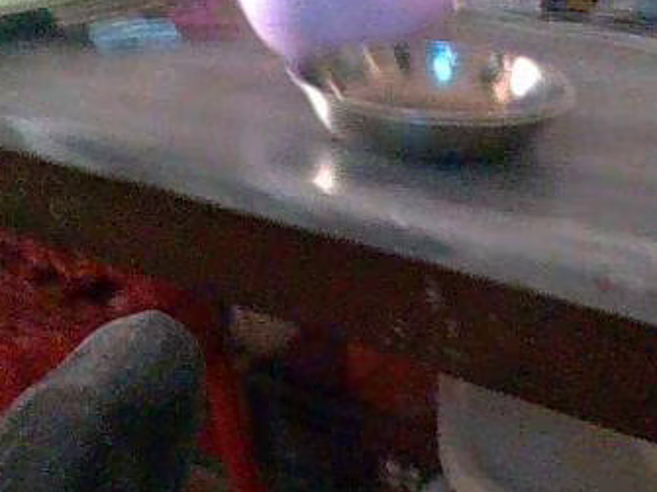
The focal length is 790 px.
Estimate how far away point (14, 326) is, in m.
0.690
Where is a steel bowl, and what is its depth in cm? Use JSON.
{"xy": [444, 85], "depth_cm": 44.3}
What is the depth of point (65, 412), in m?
0.072
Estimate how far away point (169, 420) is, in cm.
8.7
